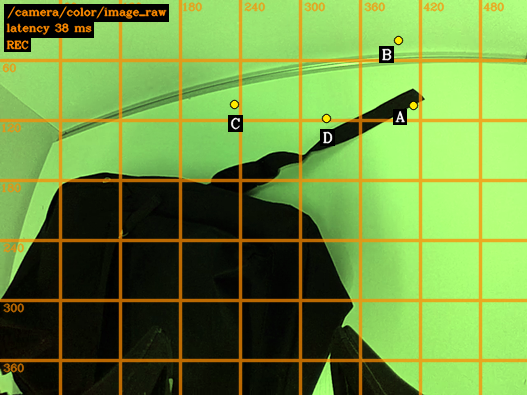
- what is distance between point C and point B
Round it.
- 29 cm
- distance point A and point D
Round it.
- 12 cm
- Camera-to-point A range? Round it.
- 32 cm
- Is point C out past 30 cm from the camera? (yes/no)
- yes
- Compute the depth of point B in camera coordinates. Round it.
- 36 cm
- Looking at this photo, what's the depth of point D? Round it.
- 36 cm
